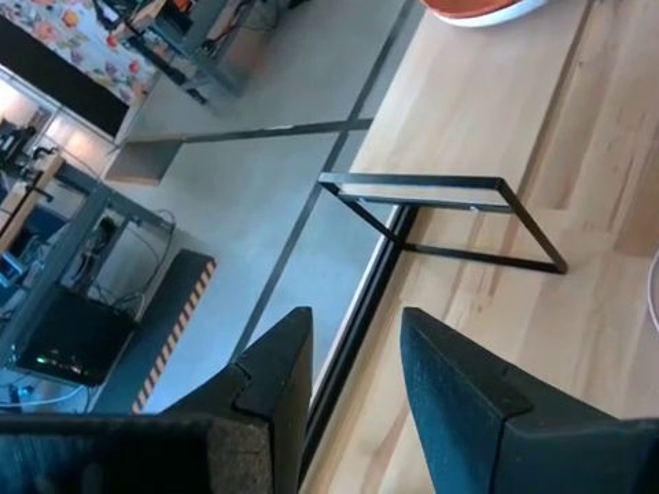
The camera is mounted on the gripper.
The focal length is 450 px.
Looking at this photo, what's the depth of the spot at (556, 70) (centimeters)?

38.7 centimeters

How far is the spot at (139, 129) to the spot at (461, 150) (centimeters)?

508.4 centimeters

Hey, which is nearer the camera, the spot at (461, 150) or the spot at (139, 129)?

the spot at (461, 150)

The spot at (67, 397) is how far from the camera (centimeters)?

286.6 centimeters

the depth at the spot at (100, 111) (centimeters)?

494.1 centimeters

